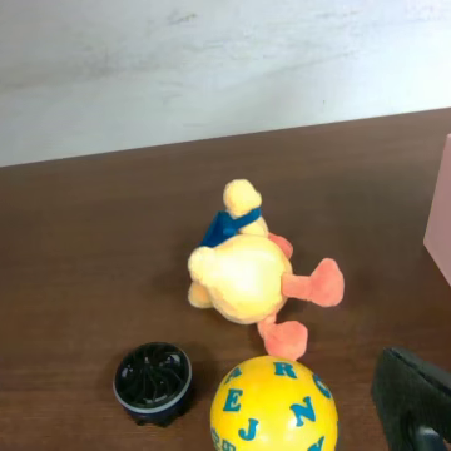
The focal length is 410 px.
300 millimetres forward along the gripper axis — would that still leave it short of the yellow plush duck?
no
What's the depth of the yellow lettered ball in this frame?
206 millimetres
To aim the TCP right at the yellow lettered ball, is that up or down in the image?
down
